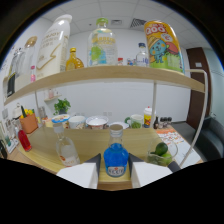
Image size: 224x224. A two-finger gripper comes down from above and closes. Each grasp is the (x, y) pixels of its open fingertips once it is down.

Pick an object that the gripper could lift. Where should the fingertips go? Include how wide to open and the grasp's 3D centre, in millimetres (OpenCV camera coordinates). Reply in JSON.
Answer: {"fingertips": [[97, 150], [132, 141]], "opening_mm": 55, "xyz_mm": [6, 47, 117]}

